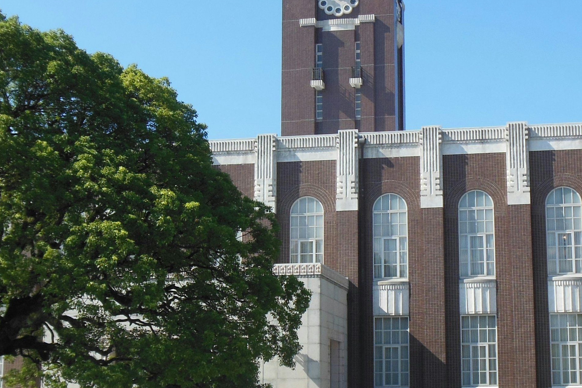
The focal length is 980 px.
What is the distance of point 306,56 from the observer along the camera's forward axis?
5519 centimetres

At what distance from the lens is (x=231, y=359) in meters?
21.5

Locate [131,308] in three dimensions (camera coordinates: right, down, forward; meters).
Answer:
(-3.47, 2.49, 21.88)

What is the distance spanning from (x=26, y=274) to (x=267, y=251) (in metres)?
6.59

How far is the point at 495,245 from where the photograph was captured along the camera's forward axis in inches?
1588

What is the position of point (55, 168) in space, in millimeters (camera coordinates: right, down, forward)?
(-5099, -569, 21576)

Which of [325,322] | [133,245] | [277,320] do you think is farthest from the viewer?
[325,322]

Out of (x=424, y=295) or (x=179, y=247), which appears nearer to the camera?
(x=179, y=247)

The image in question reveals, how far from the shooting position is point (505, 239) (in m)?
40.2

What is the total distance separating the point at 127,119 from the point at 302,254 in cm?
1951

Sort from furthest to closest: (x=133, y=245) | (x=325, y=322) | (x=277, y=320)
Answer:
(x=325, y=322)
(x=277, y=320)
(x=133, y=245)

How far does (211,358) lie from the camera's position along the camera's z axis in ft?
69.5

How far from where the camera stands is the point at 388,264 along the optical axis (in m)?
41.5

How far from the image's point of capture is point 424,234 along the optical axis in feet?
134

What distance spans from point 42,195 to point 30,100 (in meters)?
3.33

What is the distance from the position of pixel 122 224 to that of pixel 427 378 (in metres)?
21.7

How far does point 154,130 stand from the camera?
24585 millimetres

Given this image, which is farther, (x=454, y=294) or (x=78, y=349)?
(x=454, y=294)

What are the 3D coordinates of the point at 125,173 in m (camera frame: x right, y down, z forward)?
(-3.63, -0.45, 21.84)

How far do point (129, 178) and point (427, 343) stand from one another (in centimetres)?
2165

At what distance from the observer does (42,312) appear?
74.2ft

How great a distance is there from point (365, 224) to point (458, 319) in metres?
5.58

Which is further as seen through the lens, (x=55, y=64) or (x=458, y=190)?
(x=458, y=190)
